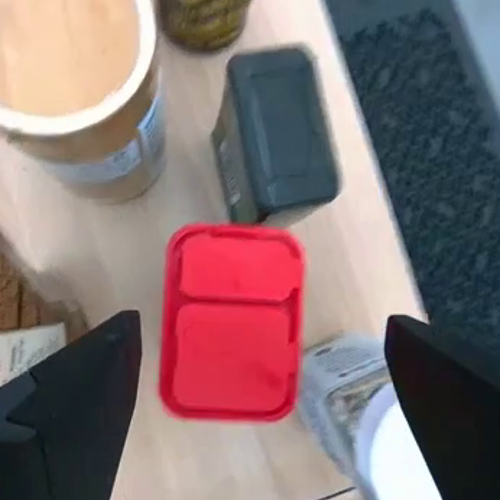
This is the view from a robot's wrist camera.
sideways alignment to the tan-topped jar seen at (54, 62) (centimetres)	left 5.7
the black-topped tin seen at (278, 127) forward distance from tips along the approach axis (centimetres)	7.1
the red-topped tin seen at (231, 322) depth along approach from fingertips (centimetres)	2.4
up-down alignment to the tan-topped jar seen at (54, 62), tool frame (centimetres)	up 6.0
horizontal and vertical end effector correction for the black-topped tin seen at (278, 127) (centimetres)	right 0.8, up 4.0
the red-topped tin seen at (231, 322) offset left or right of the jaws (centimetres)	left 0.8
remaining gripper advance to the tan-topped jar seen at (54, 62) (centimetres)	4.2
